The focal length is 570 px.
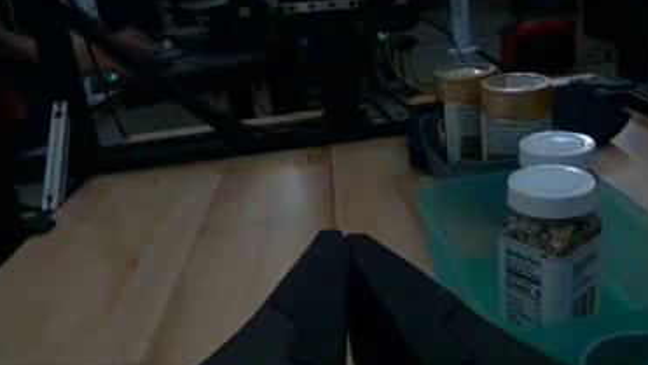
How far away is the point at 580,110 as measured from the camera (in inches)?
25.55

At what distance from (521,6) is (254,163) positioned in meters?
4.190

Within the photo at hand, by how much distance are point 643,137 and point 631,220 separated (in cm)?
32.9

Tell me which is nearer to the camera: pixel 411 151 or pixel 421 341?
pixel 421 341

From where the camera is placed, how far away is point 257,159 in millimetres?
742

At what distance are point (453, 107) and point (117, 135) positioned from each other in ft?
1.844

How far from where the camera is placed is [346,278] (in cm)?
8.6

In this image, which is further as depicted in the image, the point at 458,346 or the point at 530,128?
the point at 530,128

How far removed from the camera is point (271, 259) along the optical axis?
0.495 metres

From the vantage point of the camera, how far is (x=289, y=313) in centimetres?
7.3

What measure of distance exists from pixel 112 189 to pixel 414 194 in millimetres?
379

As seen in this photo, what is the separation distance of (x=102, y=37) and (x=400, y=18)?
1.262ft

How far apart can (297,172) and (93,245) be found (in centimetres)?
24.3

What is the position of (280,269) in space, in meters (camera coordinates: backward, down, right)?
(-0.478, 0.072, -0.037)

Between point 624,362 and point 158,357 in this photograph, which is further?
point 158,357

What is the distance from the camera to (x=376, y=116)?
0.785 metres

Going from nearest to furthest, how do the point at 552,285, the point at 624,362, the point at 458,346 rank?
the point at 458,346
the point at 624,362
the point at 552,285

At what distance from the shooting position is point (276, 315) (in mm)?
72

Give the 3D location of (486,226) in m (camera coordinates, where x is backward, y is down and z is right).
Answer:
(-0.427, 0.032, 0.119)

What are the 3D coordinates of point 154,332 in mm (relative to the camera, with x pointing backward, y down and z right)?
(-415, 109, -124)

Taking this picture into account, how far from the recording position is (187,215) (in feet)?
1.974

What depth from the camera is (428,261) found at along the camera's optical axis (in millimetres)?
461

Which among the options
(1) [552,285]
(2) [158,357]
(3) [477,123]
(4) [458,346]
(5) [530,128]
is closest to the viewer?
(4) [458,346]
